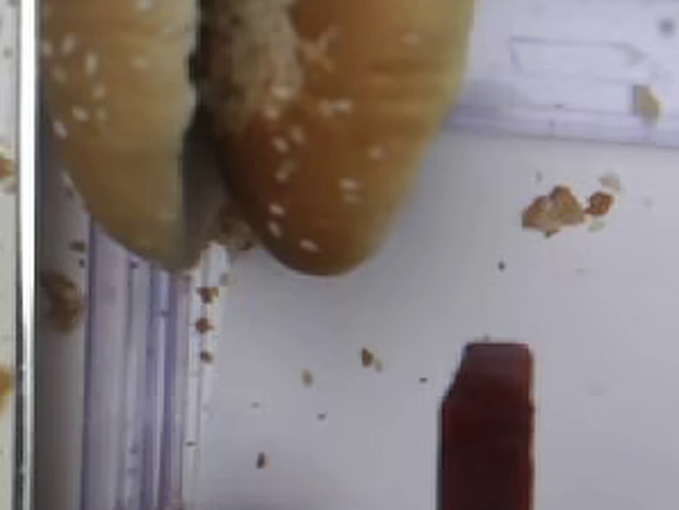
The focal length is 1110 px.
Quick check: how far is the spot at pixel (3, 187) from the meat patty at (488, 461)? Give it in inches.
approx 6.1 inches

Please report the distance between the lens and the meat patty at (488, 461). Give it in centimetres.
Around 10.3 centimetres.

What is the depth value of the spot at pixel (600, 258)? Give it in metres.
Somewhere near 0.225 metres.

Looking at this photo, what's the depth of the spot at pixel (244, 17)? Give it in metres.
Maybe 0.155 metres.

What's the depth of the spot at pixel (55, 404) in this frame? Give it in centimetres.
The camera is 23.7 centimetres from the spot at pixel (55, 404).

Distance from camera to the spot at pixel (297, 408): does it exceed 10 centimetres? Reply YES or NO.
YES

